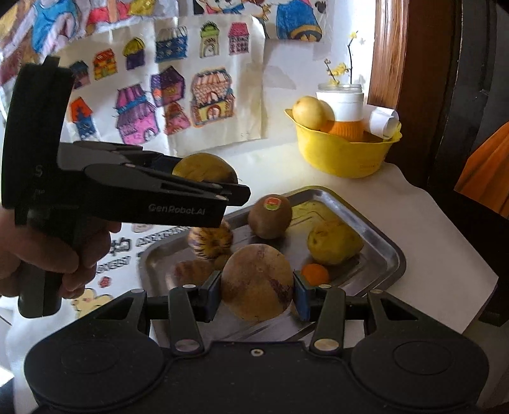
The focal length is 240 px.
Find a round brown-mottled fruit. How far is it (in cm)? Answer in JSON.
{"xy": [257, 276], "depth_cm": 11.6}
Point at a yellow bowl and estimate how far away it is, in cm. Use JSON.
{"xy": [329, 153], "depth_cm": 35.5}
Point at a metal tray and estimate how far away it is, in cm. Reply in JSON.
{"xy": [380, 263], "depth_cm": 27.2}
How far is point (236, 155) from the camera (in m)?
0.479
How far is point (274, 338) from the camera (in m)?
0.218
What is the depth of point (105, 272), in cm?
27.6
